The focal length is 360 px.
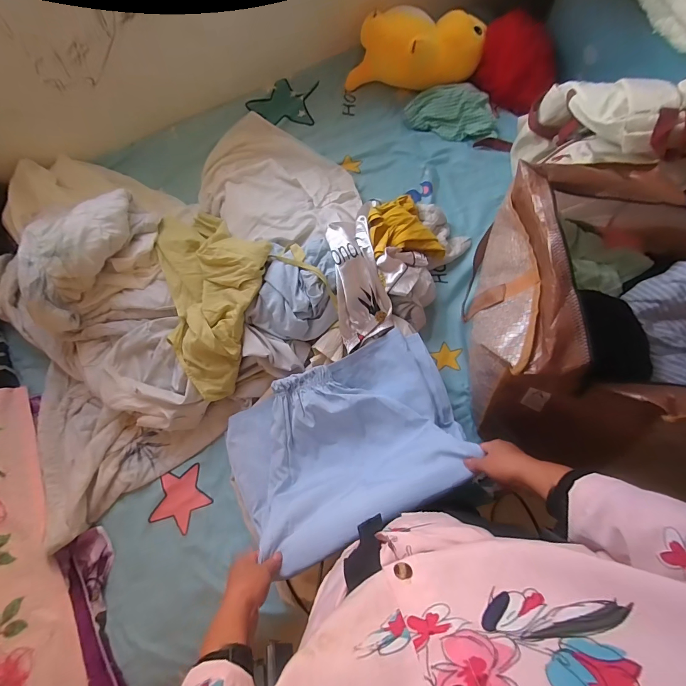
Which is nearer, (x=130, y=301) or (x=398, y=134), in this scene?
(x=130, y=301)

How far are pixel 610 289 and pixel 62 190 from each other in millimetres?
1287

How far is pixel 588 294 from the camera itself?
62.1 centimetres

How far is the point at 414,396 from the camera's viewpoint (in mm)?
704

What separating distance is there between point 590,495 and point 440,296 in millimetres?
593

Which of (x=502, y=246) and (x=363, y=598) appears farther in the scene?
(x=502, y=246)

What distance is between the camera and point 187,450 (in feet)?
2.60

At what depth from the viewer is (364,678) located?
0.595 feet

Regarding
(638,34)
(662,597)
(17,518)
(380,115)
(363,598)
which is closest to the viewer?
(662,597)

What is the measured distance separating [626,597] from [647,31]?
109.2 centimetres

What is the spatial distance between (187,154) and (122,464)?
86.8 cm

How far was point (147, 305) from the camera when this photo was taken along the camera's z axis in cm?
81.7

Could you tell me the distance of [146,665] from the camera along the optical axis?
67.7 centimetres

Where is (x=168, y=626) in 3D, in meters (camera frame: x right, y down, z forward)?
(-0.344, 0.559, 0.695)

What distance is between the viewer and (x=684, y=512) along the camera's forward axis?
0.959 feet

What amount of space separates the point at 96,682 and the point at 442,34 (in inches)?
63.15

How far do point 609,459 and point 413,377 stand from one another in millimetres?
337

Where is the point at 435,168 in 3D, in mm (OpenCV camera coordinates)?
(242, -459, 943)

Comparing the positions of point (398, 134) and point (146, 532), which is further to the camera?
point (398, 134)

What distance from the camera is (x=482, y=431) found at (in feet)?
2.46

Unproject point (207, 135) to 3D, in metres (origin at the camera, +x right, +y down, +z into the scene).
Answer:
(-0.399, -0.611, 1.044)

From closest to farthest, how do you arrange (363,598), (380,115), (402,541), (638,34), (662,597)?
(662,597)
(363,598)
(402,541)
(638,34)
(380,115)

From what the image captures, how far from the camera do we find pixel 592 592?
18.9 centimetres
